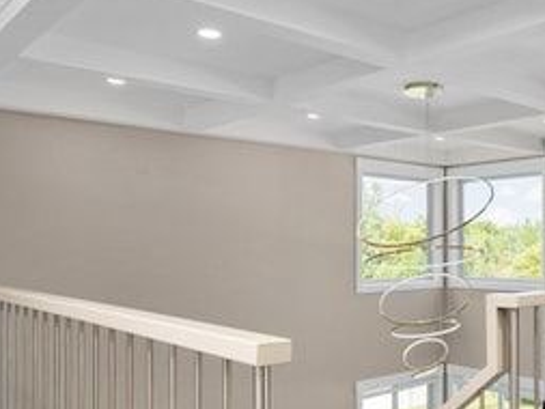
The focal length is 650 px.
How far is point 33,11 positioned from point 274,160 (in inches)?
156

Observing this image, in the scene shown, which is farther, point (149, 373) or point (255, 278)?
point (255, 278)

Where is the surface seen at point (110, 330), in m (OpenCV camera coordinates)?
(-0.37, 0.31, 1.64)

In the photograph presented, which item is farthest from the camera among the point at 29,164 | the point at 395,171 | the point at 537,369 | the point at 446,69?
the point at 395,171

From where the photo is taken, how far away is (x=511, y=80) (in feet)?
15.6

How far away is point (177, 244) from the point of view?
6.43 metres

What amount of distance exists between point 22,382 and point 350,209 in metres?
5.50

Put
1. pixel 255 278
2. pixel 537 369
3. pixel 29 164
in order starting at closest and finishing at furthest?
pixel 537 369
pixel 29 164
pixel 255 278

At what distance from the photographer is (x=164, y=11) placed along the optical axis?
393cm

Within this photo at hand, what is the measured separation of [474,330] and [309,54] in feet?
15.7

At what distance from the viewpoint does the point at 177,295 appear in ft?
21.0

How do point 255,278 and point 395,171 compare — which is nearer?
point 255,278

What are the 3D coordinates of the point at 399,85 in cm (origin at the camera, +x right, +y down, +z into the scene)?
(99, -91, 496)

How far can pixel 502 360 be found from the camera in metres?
1.93

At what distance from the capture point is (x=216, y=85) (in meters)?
5.14

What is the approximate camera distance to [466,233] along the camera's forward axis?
8.26 meters

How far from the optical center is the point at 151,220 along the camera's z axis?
629cm

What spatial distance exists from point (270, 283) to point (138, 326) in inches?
217

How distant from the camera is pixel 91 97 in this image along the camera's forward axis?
5.89 meters

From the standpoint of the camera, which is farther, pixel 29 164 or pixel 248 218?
pixel 248 218

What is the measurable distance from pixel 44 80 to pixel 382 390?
4.82 metres

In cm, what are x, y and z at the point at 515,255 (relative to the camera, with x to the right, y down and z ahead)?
(300, 62, 759)

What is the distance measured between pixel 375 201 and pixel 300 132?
149 cm
